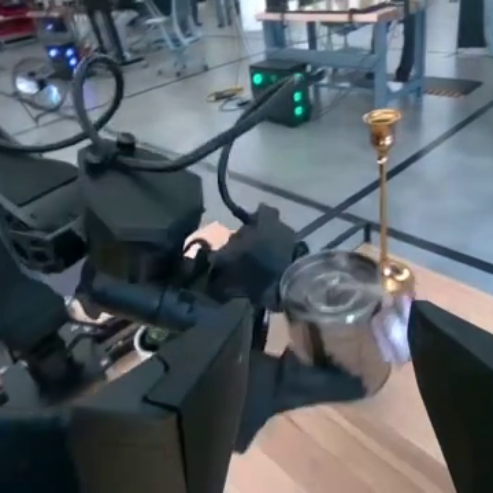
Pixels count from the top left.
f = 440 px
1. how much do i slide the jaws over and up or down so they're lined up on the gold holder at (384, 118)
Answer in mm. Answer in JSON. Use signs: + is right and down.
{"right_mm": 71, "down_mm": -21}
2. Work out how far the gold holder is from the camera's viewpoint. Answer in mm. Answer in JSON.
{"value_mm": 400}
